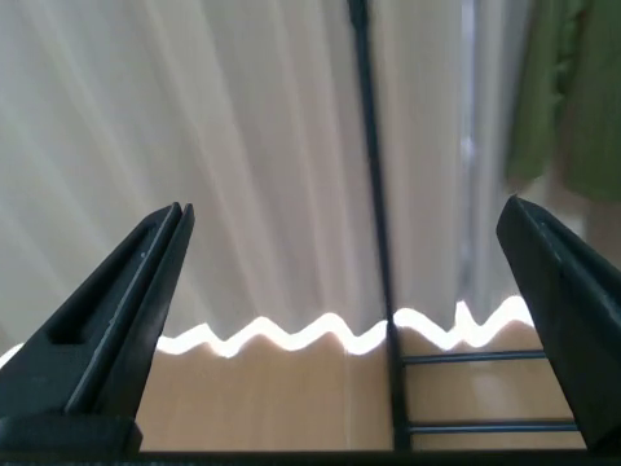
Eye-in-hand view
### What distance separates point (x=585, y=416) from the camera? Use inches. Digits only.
4.4

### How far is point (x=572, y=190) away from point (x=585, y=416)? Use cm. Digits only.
69.2

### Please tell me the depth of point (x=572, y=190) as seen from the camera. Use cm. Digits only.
69.3

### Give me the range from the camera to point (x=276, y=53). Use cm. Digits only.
68.5

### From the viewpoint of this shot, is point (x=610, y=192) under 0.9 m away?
yes

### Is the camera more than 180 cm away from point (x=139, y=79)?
no

